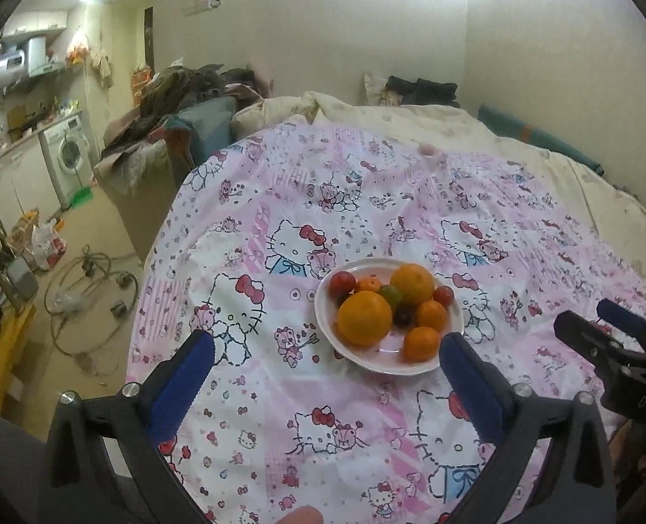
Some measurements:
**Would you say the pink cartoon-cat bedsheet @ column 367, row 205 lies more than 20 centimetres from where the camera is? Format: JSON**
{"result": true}

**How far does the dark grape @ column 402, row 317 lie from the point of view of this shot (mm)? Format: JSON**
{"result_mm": 326}

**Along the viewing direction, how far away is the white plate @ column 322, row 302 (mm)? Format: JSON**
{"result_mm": 333}

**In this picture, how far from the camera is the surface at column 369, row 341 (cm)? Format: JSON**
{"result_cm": 28.8}

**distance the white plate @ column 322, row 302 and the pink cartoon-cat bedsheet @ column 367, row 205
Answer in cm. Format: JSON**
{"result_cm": 27.5}

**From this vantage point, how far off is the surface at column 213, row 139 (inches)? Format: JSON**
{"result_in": 20.5}

